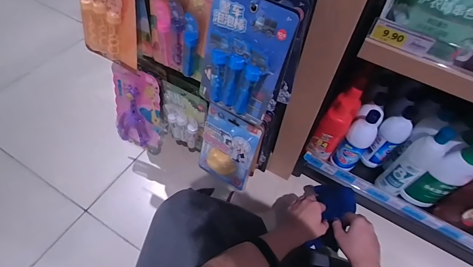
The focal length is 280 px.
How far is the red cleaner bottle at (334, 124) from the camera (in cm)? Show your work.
Edges: (357, 88), (316, 157)
Actual size ≈ 20.3 cm
Size in the image = √((357 − 316)² + (157 − 88)²) = 80 px
Depth = focal length × actual size ÷ size in the image = 280 × 20.3 ÷ 80 = 71.0 cm
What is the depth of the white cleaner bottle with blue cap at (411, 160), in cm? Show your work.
Edges: (385, 191), (451, 127)
Actual size ≈ 21.8 cm
Size in the image = √((451 − 385)² + (191 − 127)²) = 92 px
Depth = focal length × actual size ÷ size in the image = 280 × 21.8 ÷ 92 = 66.3 cm
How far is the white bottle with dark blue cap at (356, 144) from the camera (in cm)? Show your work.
Edges: (377, 110), (339, 168)
Actual size ≈ 17.4 cm
Size in the image = √((377 − 339)² + (168 − 110)²) = 69 px
Depth = focal length × actual size ÷ size in the image = 280 × 17.4 ÷ 69 = 70.6 cm
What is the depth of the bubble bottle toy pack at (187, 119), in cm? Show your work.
Edges: (163, 80), (198, 151)
Actual size ≈ 20.5 cm
Size in the image = √((198 − 163)² + (151 − 80)²) = 79 px
Depth = focal length × actual size ÷ size in the image = 280 × 20.5 ÷ 79 = 72.7 cm
